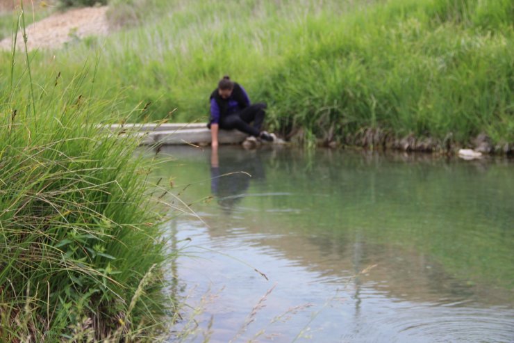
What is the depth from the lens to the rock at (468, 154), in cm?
1153.9
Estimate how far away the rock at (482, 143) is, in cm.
1167.2
